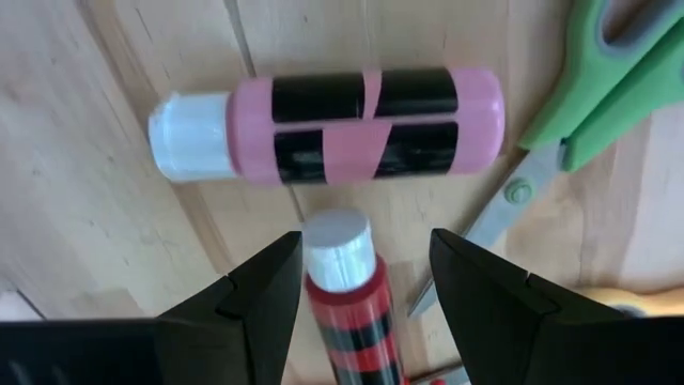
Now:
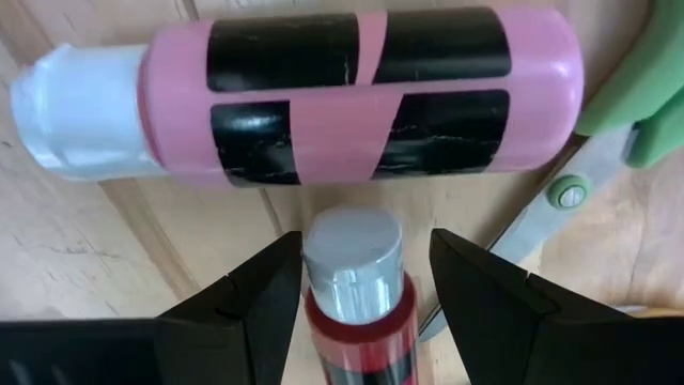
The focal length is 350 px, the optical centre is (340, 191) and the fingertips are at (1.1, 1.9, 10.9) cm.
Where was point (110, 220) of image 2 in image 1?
[176, 216]
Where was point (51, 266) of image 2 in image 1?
[128, 254]
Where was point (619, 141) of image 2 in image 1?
[551, 153]
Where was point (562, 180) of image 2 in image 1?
[513, 181]
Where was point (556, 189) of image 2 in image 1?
[509, 189]
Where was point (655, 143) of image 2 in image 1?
[575, 155]
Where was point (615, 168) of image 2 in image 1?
[551, 173]
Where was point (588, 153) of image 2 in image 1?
[530, 162]
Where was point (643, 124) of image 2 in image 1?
[568, 141]
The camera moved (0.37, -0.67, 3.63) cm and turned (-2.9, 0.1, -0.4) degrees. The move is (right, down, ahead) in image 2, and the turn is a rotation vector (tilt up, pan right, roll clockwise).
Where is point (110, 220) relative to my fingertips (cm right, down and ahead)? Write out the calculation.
Match in image 1: (176, 216)
Lens distortion: small
With the camera's turn undone = (176, 216) rotated by (2.9, -0.1, 0.4) degrees = (176, 197)
Disparity in x = 176 - 110 = 66 px
Pixels from centre = 176 - 340 = -164 px
Depth = (focal length * move right - pixels from centre * move ahead) / disparity = (350 * 0.37 - (-164) * 3.63) / 66 = (129.5 - (-595.32)) / 66 = 724.82 / 66 = 11.0 cm
Right of the camera = (x - centre x) * depth / focal length = (110 - 340) * 11.0 / 350 = -7.2 cm
Down from the camera = (y - centre y) * depth / focal length = (220 - 191) * 11.0 / 350 = 0.9 cm
Offset = (right, down, depth) - fingertips = (-7.2, 0.9, 11.0) - (1.1, 1.9, 10.9) = (-8.3, -1.0, 0.1) cm
Between the fingers? no
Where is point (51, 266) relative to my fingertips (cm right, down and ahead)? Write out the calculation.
Match in image 1: (128, 254)
Lens distortion: small
With the camera's turn undone = (128, 254) rotated by (2.9, -0.1, 0.4) degrees = (128, 234)
Disparity in x = 128 - 51 = 77 px
Pixels from centre = 128 - 340 = -212 px
Depth = (focal length * move right - pixels from centre * move ahead) / disparity = (350 * 0.37 - (-212) * 3.63) / 77 = (129.5 - (-769.56)) / 77 = 899.06 / 77 = 11.7 cm
Right of the camera: about -9.8 cm
Down from the camera: about 2.6 cm
Offset = (right, down, depth) - fingertips = (-9.8, 2.6, 11.7) - (1.1, 1.9, 10.9) = (-10.9, 0.7, 0.8) cm
Between the fingers? no
